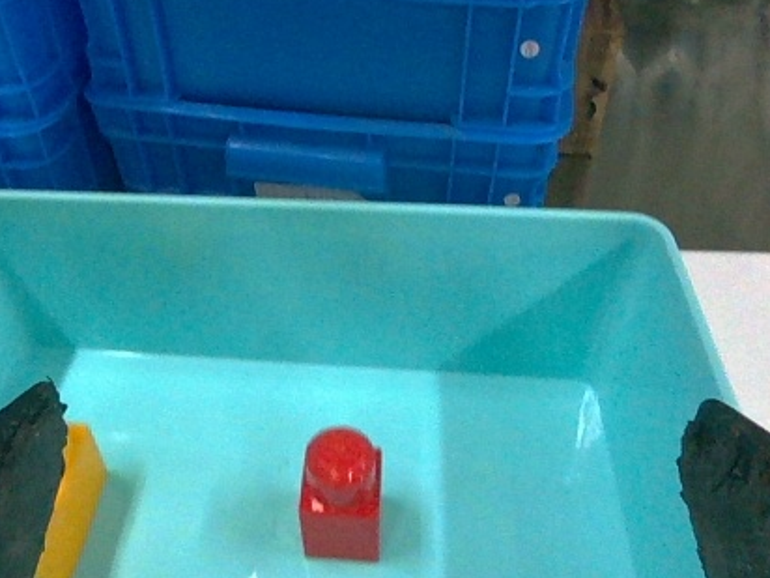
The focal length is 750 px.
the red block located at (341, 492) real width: 3.0 centimeters
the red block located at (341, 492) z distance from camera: 27.6 centimeters
